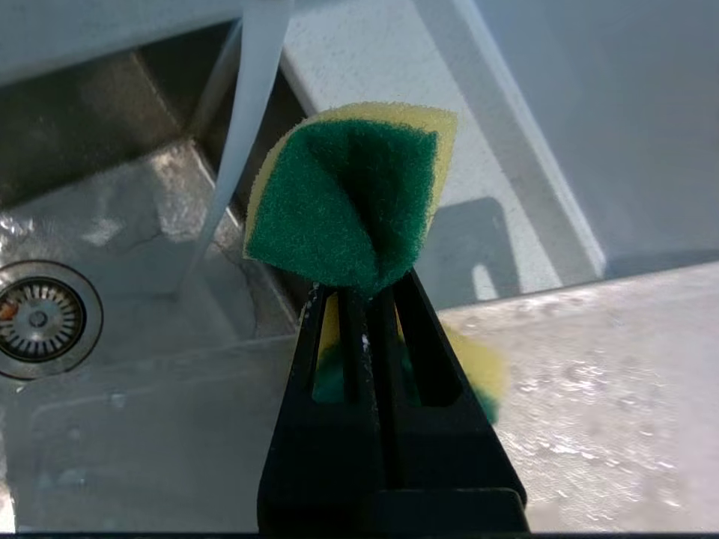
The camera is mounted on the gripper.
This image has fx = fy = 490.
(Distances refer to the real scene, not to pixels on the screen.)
Pixel (361, 57) and pixel (5, 501) are 54.1 cm apart.
The z-distance from the camera to pixel (156, 233) is 54.9 cm.
The distance from the camera to pixel (571, 213) comes out to 49.8 cm.
The picture puts pixel (361, 57) at a depth of 48.8 cm.
Between pixel (7, 22) and pixel (15, 257), the nearer to the camera turns out to be pixel (7, 22).
From where the picture was taken, pixel (235, 223) is about 60.0 cm away.
The camera sees pixel (5, 501) at a depth of 41.8 cm.
